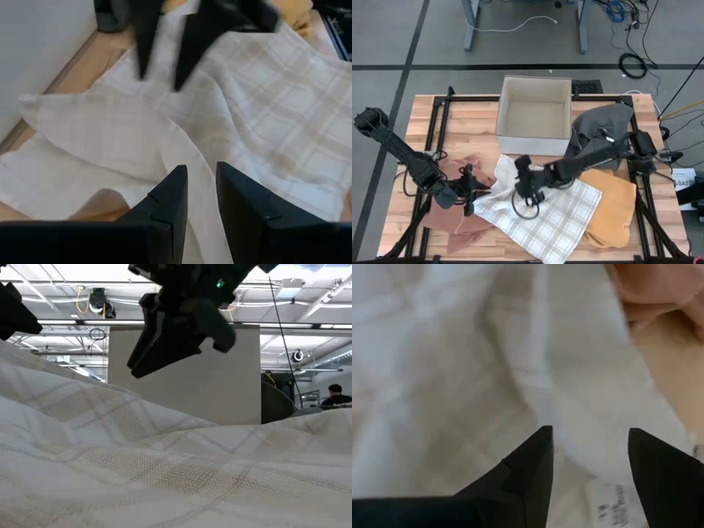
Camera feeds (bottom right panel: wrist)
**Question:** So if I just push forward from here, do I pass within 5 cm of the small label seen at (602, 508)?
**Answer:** No.

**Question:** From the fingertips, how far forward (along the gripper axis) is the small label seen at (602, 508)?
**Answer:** 65 mm.

